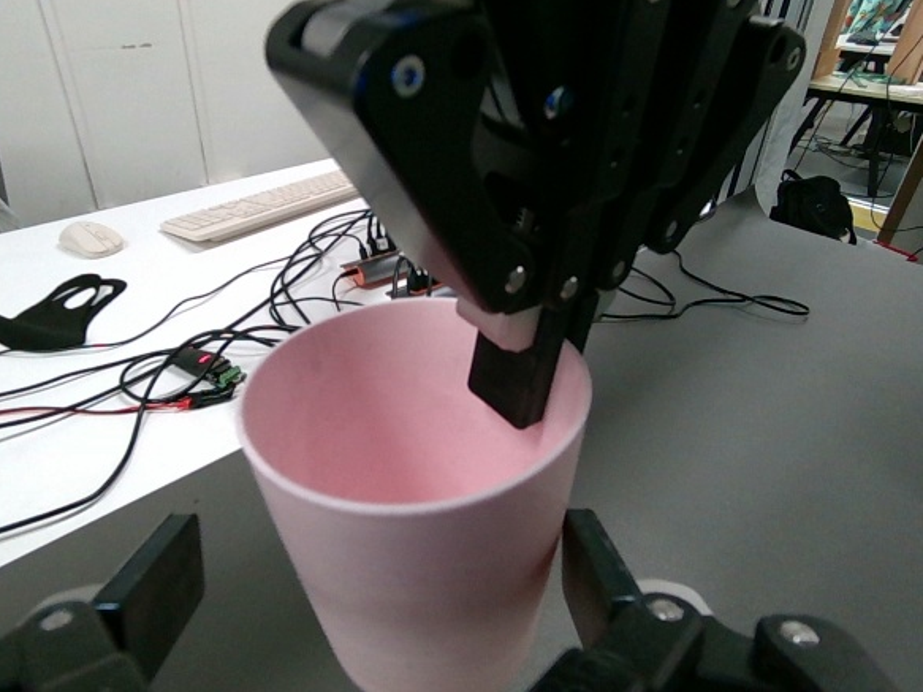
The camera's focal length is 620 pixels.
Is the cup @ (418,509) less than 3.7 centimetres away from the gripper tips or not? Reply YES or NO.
NO.
